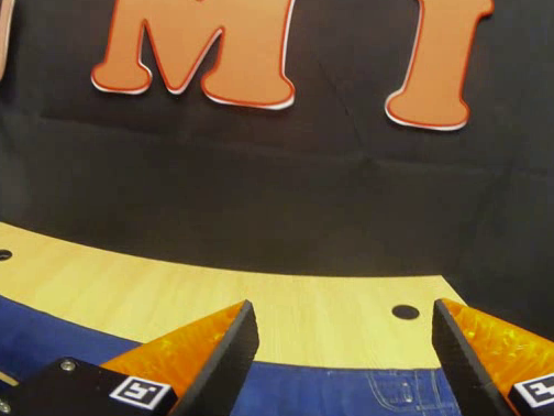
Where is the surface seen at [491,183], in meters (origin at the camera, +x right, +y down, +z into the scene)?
(0.410, -0.041, 0.589)

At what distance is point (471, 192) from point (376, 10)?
416 mm

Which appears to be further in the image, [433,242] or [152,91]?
[433,242]

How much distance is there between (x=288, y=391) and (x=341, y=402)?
66 millimetres

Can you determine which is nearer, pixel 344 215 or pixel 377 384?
pixel 377 384

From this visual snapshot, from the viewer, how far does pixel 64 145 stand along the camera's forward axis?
1.900 ft

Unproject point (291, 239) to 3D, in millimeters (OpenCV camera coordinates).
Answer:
(27, 67, 661)

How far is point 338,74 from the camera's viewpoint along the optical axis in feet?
1.636

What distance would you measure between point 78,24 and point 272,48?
0.352 meters

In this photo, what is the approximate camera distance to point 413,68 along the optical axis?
489 mm

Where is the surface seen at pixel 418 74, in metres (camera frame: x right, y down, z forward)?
(0.223, -0.240, 0.493)

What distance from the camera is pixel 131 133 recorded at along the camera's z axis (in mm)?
560

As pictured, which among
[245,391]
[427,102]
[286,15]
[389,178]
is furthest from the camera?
[389,178]

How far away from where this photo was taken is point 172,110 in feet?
1.754

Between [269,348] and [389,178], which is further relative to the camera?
[389,178]

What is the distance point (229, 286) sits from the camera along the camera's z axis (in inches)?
25.58

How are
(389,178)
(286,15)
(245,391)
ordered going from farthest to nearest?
(389,178) → (286,15) → (245,391)

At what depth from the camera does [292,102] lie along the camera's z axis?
522mm

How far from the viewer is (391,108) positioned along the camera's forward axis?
1.712 ft

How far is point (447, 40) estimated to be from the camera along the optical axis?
46.2cm

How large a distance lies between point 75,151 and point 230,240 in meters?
0.352

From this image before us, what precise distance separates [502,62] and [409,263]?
0.486 m

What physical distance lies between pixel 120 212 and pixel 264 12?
19.08 inches
